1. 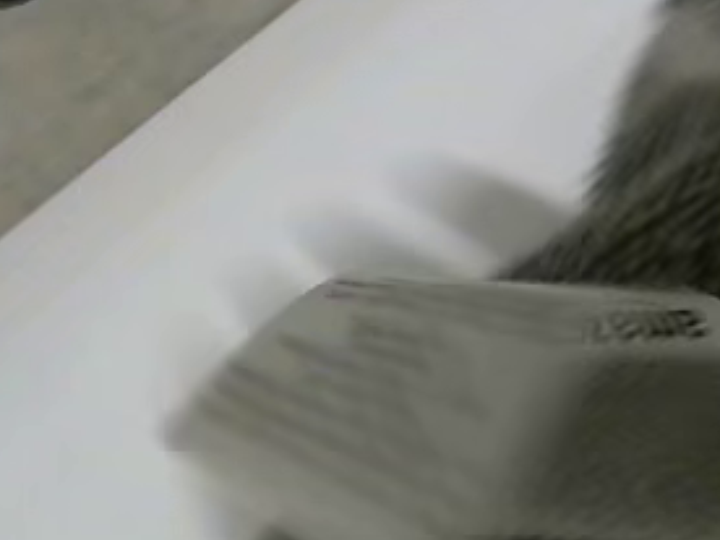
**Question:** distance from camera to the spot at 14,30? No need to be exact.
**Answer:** Approx. 20 inches

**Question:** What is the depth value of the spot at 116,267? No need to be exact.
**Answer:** Approx. 17 inches

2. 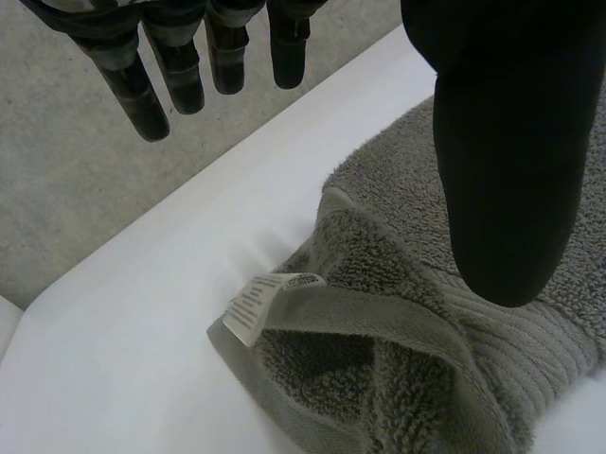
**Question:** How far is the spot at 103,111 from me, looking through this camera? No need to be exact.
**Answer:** Approx. 21 inches

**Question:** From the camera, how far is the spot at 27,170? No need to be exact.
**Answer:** Approx. 20 inches

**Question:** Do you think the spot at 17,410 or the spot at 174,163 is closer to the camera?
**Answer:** The spot at 17,410

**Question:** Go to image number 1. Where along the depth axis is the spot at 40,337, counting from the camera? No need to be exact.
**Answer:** Approx. 17 inches

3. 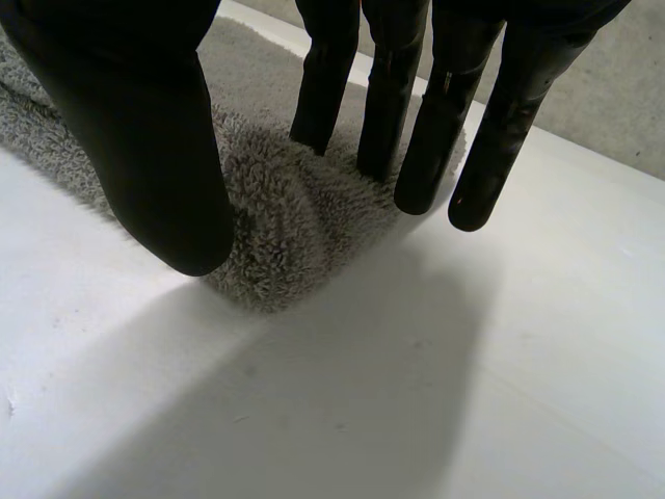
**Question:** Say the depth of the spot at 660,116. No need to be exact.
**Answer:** Approx. 19 inches

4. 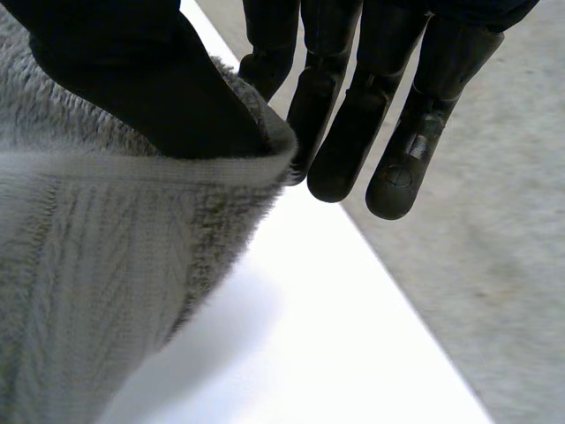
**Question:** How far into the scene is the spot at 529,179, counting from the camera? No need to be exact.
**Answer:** Approx. 19 inches

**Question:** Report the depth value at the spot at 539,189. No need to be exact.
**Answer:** Approx. 19 inches

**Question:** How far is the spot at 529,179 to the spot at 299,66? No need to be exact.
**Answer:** Approx. 17 inches

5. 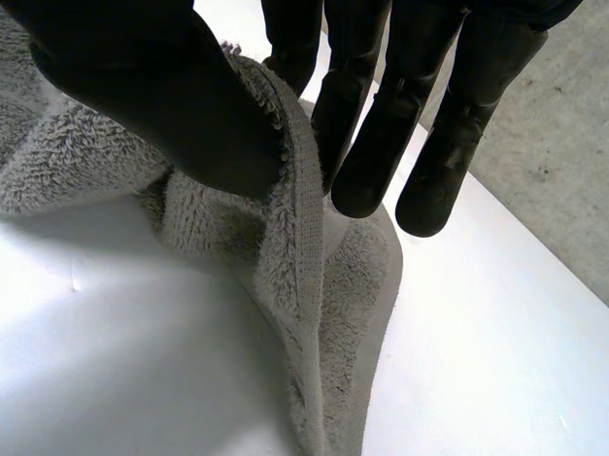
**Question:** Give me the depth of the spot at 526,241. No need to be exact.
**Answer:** Approx. 22 inches

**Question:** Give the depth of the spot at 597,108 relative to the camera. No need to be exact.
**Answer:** Approx. 21 inches

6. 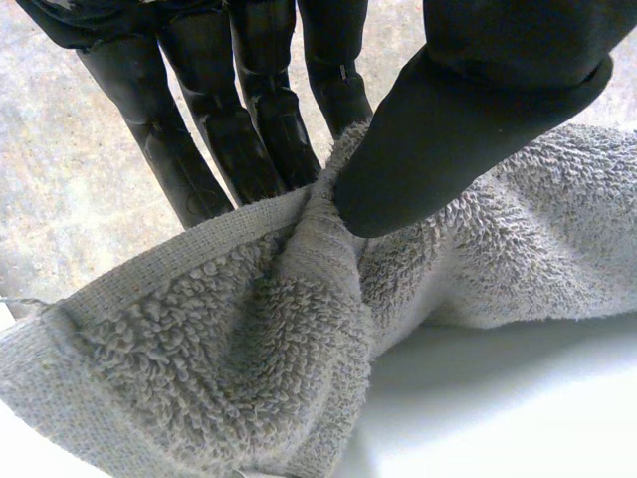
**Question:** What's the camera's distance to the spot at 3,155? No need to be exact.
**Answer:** Approx. 20 inches

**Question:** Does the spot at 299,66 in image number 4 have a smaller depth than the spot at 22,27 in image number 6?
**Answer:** No

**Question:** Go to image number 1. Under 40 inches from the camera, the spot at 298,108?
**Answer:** Yes

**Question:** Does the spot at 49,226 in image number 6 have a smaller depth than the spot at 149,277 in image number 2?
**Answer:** No

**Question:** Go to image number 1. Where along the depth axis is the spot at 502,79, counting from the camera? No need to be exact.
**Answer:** Approx. 14 inches

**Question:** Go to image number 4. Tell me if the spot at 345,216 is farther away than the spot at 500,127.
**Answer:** Yes

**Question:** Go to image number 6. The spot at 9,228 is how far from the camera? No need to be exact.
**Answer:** Approx. 21 inches

